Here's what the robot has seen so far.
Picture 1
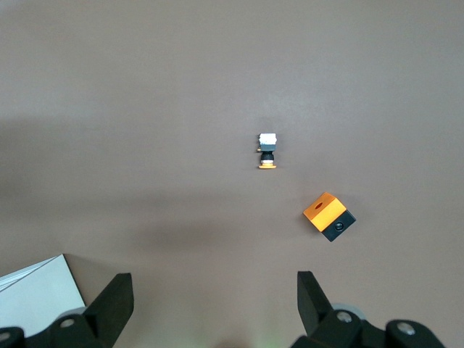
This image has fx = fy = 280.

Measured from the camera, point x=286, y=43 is 60.9 centimetres away.
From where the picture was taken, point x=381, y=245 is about 65.7 centimetres away.
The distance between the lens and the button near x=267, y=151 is 61.7 centimetres.
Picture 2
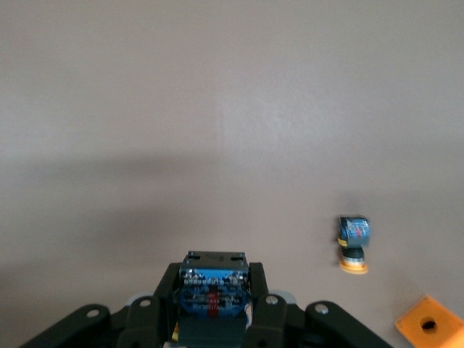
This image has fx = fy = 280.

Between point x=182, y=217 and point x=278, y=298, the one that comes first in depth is point x=278, y=298.
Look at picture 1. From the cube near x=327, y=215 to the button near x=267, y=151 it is 18.3 centimetres.
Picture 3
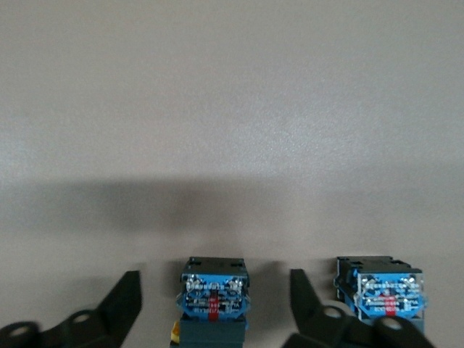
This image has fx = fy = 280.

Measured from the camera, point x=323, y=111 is 16.1 centimetres away.
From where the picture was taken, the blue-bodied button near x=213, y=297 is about 13.3 centimetres away.
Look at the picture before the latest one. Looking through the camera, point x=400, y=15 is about 38.6 centimetres away.
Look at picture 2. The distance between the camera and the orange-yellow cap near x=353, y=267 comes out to 39.9 centimetres.
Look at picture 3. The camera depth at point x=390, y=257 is 16.0 centimetres.
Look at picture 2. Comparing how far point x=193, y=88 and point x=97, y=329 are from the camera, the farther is point x=193, y=88.
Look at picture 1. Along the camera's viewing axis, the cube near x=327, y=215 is 57.5 centimetres out.
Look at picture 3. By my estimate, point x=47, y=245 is 15.9 centimetres from the camera.
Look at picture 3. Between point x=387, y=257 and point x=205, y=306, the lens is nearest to point x=205, y=306.
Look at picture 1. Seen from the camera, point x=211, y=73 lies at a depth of 62.1 centimetres.
